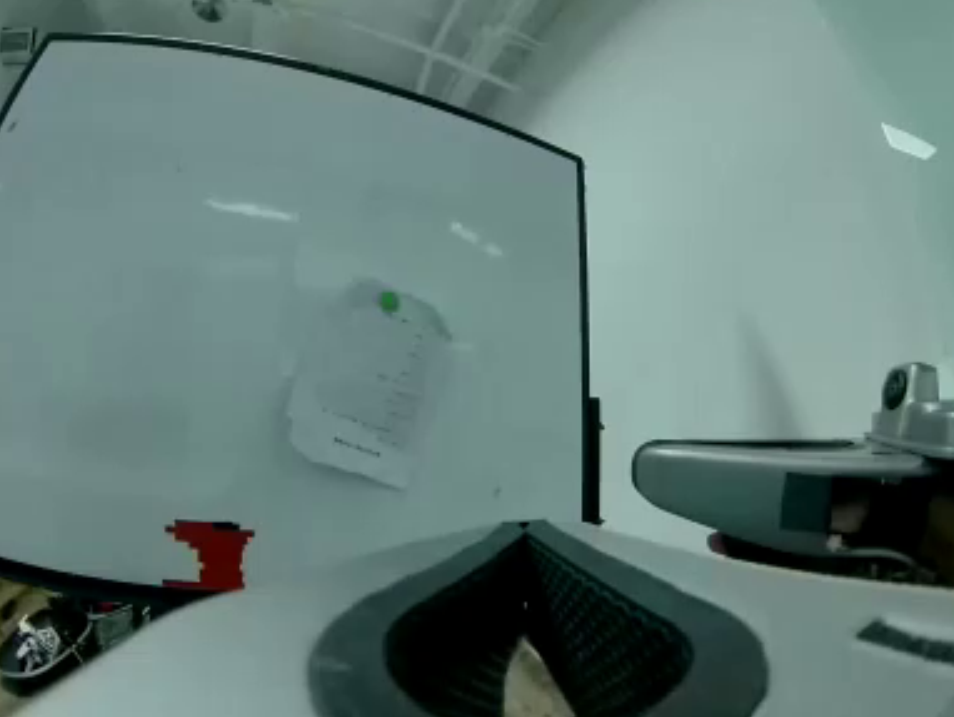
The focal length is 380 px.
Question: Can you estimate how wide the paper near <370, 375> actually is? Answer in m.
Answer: Somewhere near 0.216 m.

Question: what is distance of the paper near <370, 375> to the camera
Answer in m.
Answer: Close to 0.568 m.

